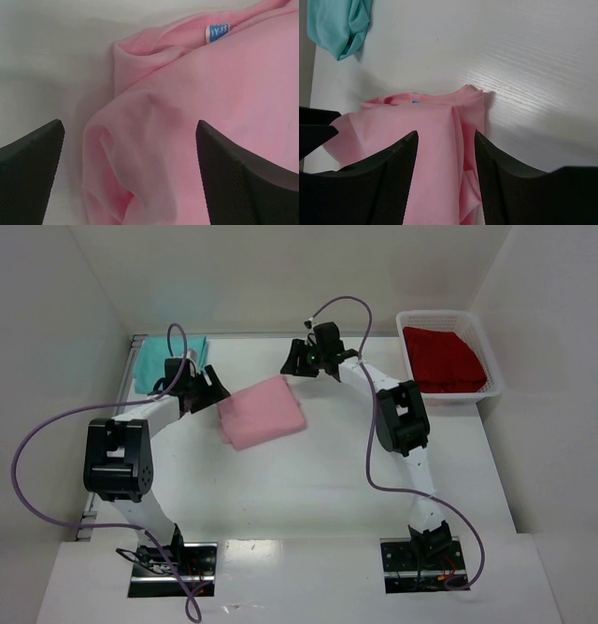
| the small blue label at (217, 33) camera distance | 22.6 cm. |
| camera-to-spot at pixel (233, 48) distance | 19.3 cm. |
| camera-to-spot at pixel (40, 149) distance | 11.6 cm. |
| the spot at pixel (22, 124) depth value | 18.0 cm. |
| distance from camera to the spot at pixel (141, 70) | 17.7 cm. |
